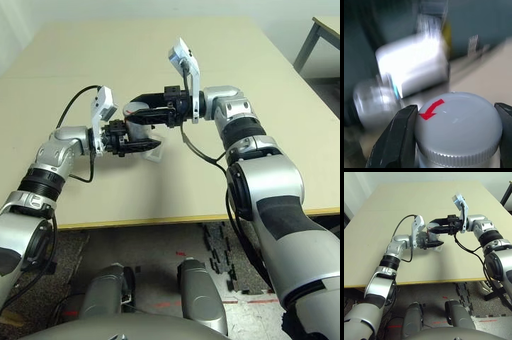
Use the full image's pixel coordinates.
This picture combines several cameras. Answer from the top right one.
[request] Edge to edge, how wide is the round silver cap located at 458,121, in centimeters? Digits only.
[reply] 4.7
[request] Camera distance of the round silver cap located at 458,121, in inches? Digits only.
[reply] 4.2
